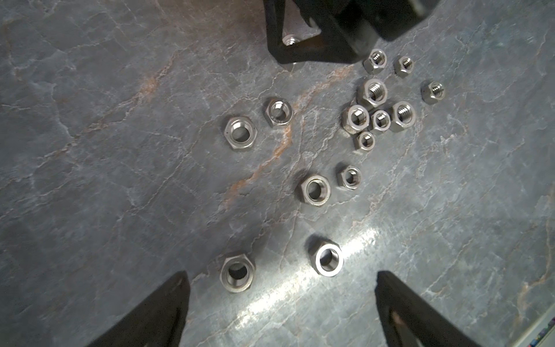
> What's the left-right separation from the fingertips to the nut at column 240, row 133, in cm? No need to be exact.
left by 3 centimeters
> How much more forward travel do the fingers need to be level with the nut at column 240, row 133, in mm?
96 millimeters
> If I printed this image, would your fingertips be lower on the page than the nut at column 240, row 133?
yes
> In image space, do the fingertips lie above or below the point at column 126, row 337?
above
